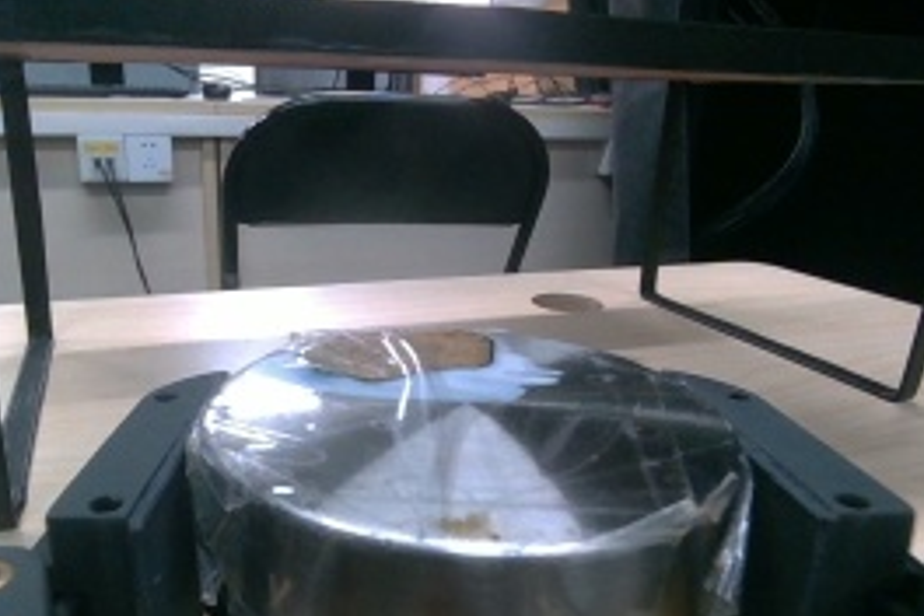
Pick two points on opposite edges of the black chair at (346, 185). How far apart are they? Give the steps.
Actual span ≈ 42.7 cm
Edge pixels: (219, 194), (548, 173)
Apparent span = √((548 − 219)² + (194 − 173)²) = 330 px
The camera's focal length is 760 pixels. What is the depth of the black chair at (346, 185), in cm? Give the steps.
Depth = focal length × actual span ÷ apparent span = 760 × 42.7 ÷ 330 = 98.3 cm
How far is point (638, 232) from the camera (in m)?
1.504
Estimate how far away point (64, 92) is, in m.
1.427
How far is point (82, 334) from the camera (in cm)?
44.2
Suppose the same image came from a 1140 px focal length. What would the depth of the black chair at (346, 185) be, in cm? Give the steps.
Depth = focal length × actual span ÷ apparent span = 1140 × 42.7 ÷ 330 = 147.5 cm
